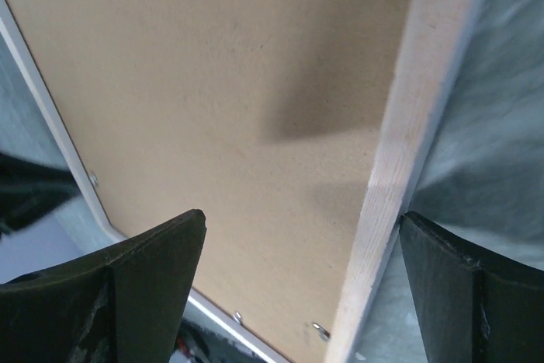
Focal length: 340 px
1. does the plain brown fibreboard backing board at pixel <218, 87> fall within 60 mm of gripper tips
No.
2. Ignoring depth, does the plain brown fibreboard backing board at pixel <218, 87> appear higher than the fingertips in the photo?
Yes.
